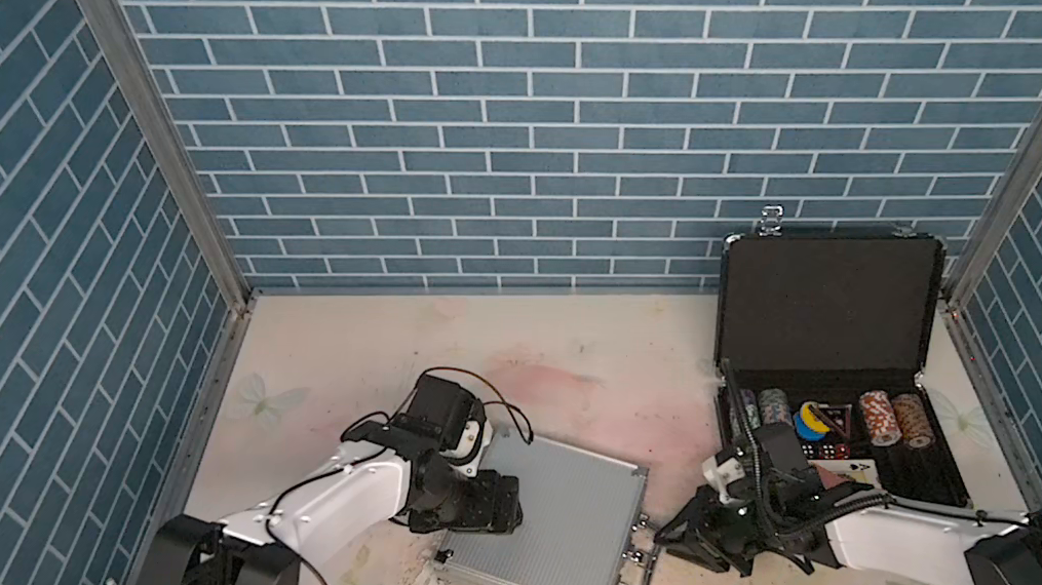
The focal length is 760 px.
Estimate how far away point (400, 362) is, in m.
1.131
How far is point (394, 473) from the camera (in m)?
0.632
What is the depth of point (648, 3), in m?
0.907
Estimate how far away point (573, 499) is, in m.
0.925
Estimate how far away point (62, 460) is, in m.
0.839
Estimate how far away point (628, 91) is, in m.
0.996
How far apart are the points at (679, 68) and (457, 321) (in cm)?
50.0
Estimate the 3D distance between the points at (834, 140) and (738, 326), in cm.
29.3
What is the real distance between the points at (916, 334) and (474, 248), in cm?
67.1
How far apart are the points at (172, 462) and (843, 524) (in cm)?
91.1
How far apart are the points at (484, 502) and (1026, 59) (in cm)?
88.1
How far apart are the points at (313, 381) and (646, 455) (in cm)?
50.2
